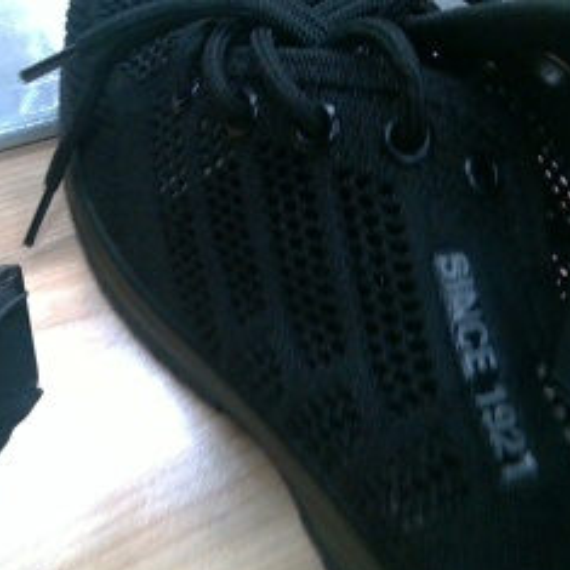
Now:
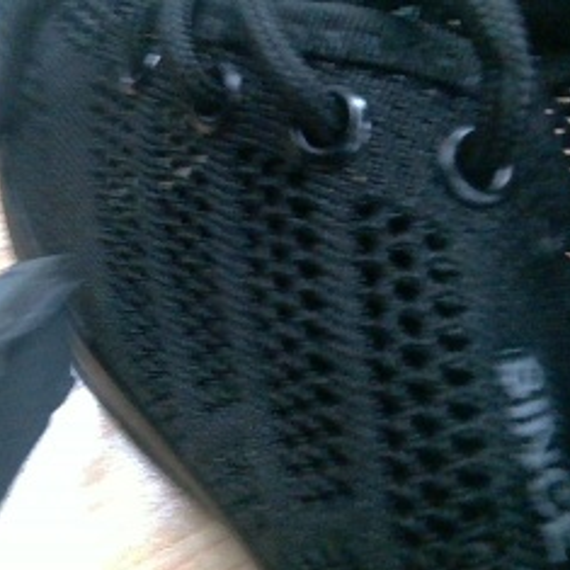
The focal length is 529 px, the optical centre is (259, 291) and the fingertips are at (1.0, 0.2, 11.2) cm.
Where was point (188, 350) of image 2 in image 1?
[225, 281]
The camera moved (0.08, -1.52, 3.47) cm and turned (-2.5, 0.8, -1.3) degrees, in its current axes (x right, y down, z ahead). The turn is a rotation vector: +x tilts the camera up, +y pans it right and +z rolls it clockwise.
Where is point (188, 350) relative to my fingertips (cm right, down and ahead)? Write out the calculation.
Match in image 1: (225, 281)
Lens distortion: small
Without the rotation = (225, 281) rotated by (2.5, -0.8, 1.3) degrees = (218, 257)
Parallax in y = 257 - 350 = -93 px
Pixels from centre = 257 - 291 = -34 px
Depth = (focal length × move down - pixels from centre × move ahead) / parallax = (529 × (-1.52) - (-34) × 3.47) / (-93) = (-804.08 - (-117.98)) / (-93) = -686.1 / (-93) = 7.4 cm
Right of the camera = (x - centre x) × depth / focal length = (188 - 259) × 7.4 / 529 = -1.0 cm
Down from the camera = (y - centre y) × depth / focal length = (350 - 291) × 7.4 / 529 = 0.8 cm
From the fingertips = (right, down, depth) - fingertips = (-1.0, 0.8, 7.4) - (1.0, 0.2, 11.2) = (-2.0, 0.6, -3.8) cm
Between the fingers? maybe
